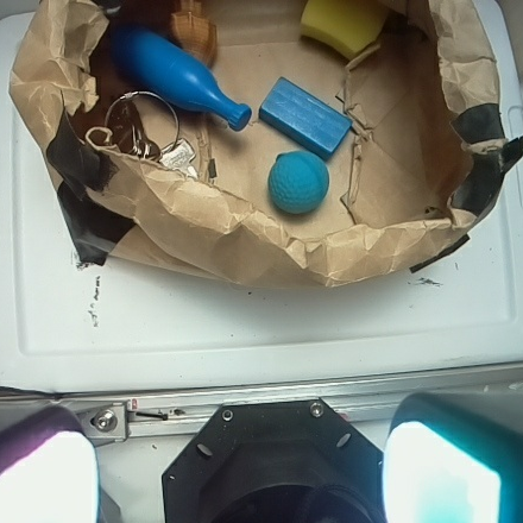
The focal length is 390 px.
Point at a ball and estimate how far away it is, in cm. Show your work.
Position in the image: (297, 181)
Edge pixels: (298, 150), (298, 214)
Apparent size = 214 - 150 = 64 px
Physical size ≈ 4.1 cm
Distance = focal length · physical size / apparent size = 390 · 4.1 / 64 = 25.0 cm
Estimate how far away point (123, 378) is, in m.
0.275
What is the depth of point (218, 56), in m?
0.288
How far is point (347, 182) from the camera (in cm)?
27.9
